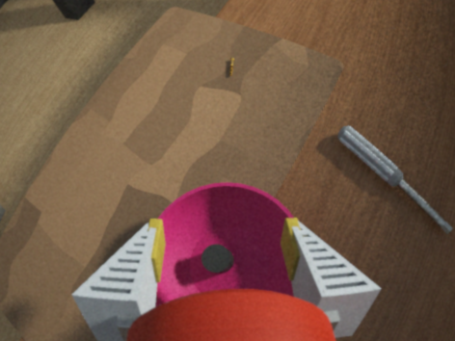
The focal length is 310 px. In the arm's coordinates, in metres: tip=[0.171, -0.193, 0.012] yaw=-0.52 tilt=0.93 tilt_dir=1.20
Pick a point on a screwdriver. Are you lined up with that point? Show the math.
Screwdriver: pixel (387, 170)
Spot straight below the gripper: (240, 249)
Error right in the picture ≈ 0.136 m
Error up in the picture ≈ 0.057 m
Picture right, in the arm's axes = (cos(yaw), sin(yaw)) = (cos(-0.52), sin(-0.52)) = (0.868, -0.497)
Picture up, in the arm's axes = (-sin(yaw), cos(yaw)) = (0.497, 0.868)
Move = error right × picture right + error up × picture up = 0.136 × (0.868, -0.497) + 0.057 × (0.497, 0.868) = (0.146, -0.018) m
New position = tip + move = (0.171, -0.193) + (0.146, -0.018) = (0.317, -0.211) m
Distance to move = √(0.146² + (-0.018)²) = 0.147 m
Lined up (within 0.02 m)? 0.147 ≥ 0.02, so no
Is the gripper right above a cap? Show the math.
Cap: pixel (217, 258)
Spot straight below the gripper: (240, 249)
Error right in the picture ≈ -0.015 m
Error up in the picture ≈ -0.010 m
Picture right, in the arm's axes = (cos(yaw), sin(yaw)) = (cos(-0.52), sin(-0.52)) = (0.868, -0.497)
Picture up, in the arm's axes = (-sin(yaw), cos(yaw)) = (0.497, 0.868)
Move = error right × picture right + error up × picture up = -0.015 × (0.868, -0.497) + (-0.010) × (0.497, 0.868) = (-0.018, -0.001) m
New position = tip + move = (0.171, -0.193) + (-0.018, -0.001) = (0.153, -0.194) m
Distance to move = √((-0.018)² + (-0.001)²) = 0.018 m
Lined up (within 0.02 m)? 0.018 < 0.02, so yes
